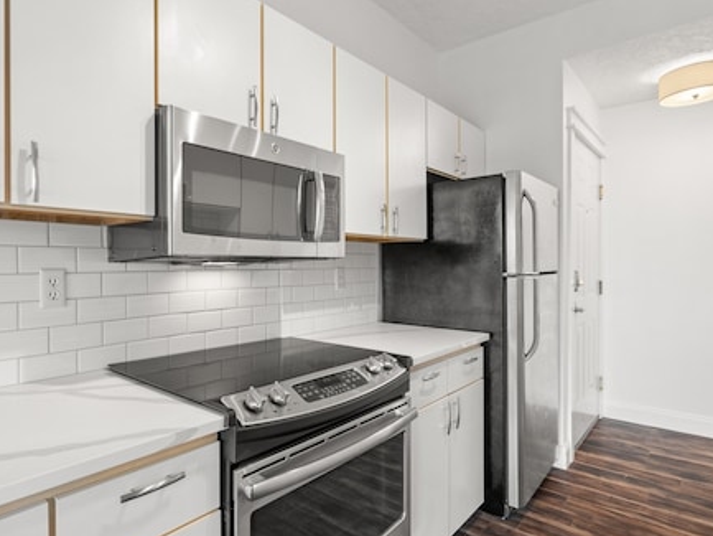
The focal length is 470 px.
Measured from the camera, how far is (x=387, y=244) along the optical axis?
112 inches

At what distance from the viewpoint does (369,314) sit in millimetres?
2775

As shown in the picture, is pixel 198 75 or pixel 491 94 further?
pixel 491 94

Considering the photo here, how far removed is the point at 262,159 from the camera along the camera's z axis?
5.07 ft

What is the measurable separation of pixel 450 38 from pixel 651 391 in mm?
3127

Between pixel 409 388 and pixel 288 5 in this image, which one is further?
pixel 288 5

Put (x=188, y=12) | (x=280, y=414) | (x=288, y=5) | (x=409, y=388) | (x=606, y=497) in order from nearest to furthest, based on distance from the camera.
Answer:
(x=280, y=414), (x=188, y=12), (x=409, y=388), (x=288, y=5), (x=606, y=497)

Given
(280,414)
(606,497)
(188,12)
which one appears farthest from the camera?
(606,497)

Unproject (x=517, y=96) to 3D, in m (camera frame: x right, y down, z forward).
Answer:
(1.05, -1.13, 3.24)

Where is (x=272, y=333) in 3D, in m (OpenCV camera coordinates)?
(-0.40, 0.30, 2.14)

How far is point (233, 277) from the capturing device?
1.95 metres

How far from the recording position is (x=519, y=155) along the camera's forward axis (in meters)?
3.20

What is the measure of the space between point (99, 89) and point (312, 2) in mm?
1618

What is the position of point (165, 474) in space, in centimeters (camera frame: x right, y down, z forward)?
(-41, 44, 97)

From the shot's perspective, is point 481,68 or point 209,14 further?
point 481,68

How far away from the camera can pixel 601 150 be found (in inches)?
156

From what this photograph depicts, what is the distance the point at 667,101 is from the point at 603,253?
1.30 meters

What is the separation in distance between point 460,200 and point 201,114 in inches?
60.5

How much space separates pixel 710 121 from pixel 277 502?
4.11 meters

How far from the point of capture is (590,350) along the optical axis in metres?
3.87

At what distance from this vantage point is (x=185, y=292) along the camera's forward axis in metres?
1.76

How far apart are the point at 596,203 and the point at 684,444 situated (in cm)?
186

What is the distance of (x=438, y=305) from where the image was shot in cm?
262
